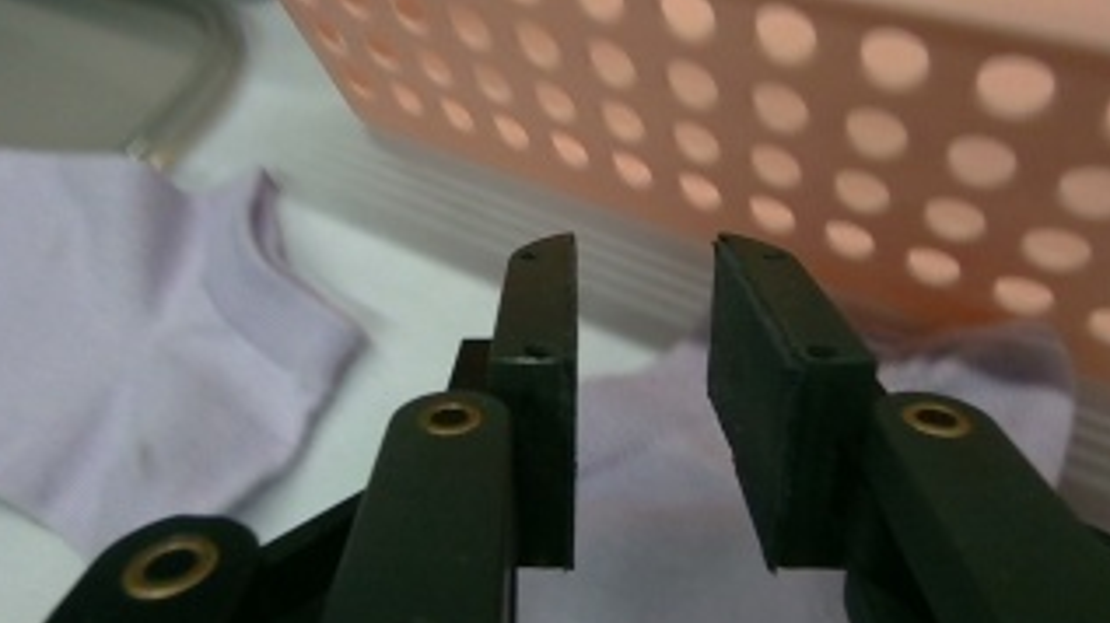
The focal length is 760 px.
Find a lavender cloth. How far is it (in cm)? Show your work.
Position in the image: (92, 358)
Opposite edges: (75, 543), (106, 156)
Apparent size = √((106 - 75)² + (543 - 156)²) = 388 px
Real size ≈ 9.3 cm
Depth = focal length · real size / apparent size = 760 · 9.3 / 388 = 18.2 cm
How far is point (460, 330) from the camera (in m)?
0.17
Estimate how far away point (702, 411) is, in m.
0.14
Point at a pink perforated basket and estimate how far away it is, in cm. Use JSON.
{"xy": [929, 50], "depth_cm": 9.5}
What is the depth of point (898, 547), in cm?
6.8
